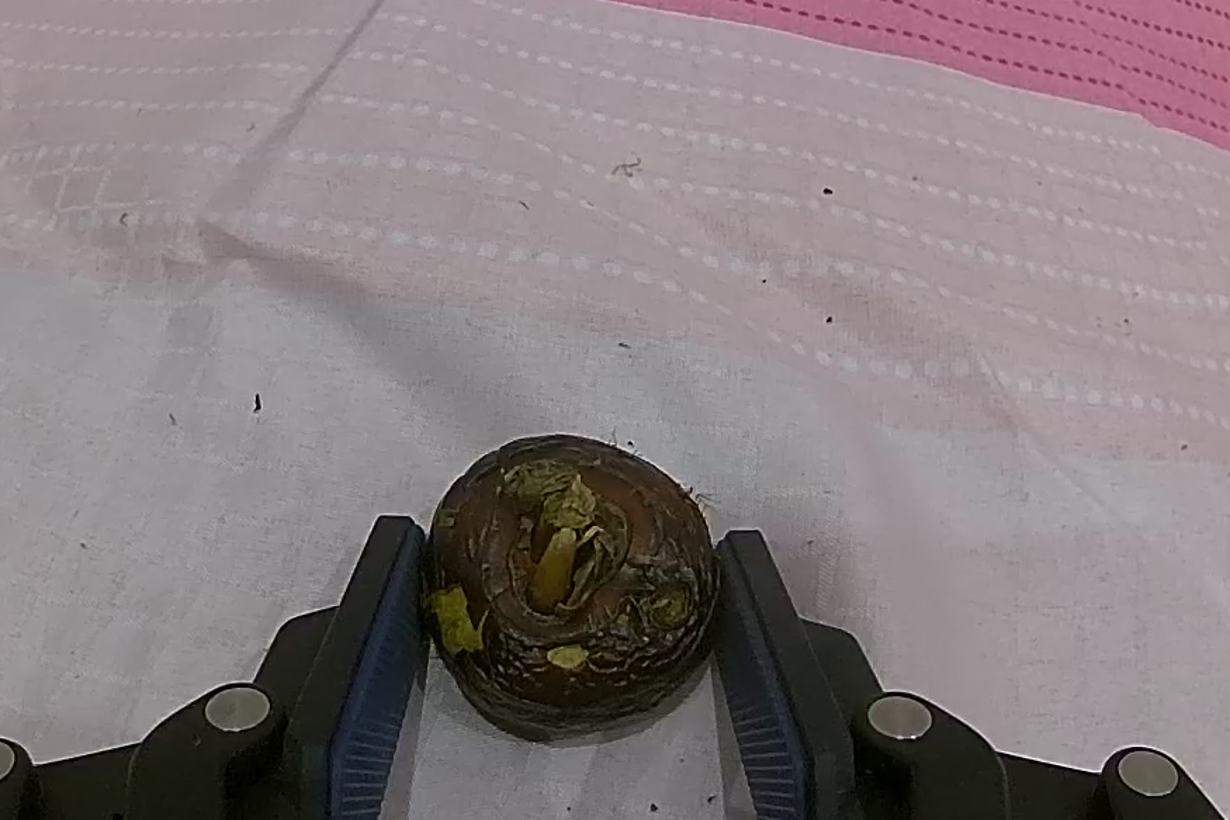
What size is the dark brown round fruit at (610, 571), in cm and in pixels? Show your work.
Physical span ≈ 3.9 cm
Endpoints: (424, 618), (711, 546)
Apparent span = √((711 - 424)² + (618 - 546)²) = 296 px
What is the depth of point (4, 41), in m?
0.216
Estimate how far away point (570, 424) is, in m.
0.144
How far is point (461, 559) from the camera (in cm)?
10.7
